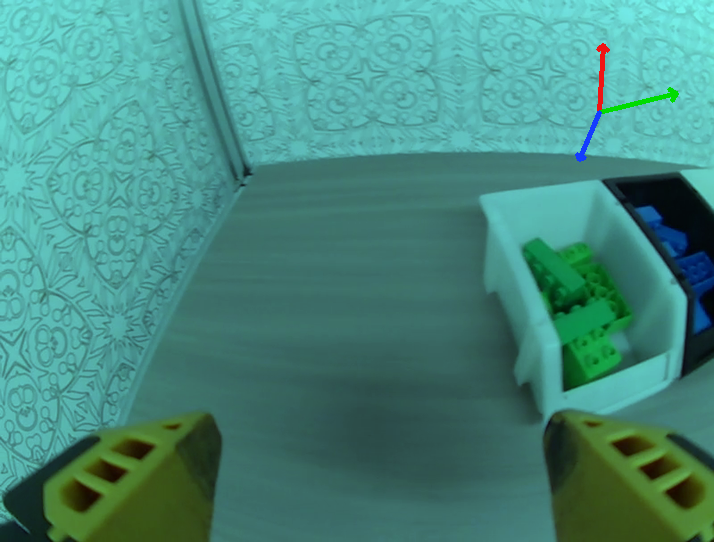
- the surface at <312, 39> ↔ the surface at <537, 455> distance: 51.4 centimetres.
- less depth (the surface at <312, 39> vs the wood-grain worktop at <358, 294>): The wood-grain worktop at <358, 294>.
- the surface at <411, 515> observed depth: 19.4 centimetres.
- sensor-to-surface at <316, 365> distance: 28.8 centimetres.
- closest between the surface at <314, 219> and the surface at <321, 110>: The surface at <314, 219>.
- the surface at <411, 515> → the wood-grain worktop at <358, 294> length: 19.7 centimetres.
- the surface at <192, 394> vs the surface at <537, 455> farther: The surface at <192, 394>.
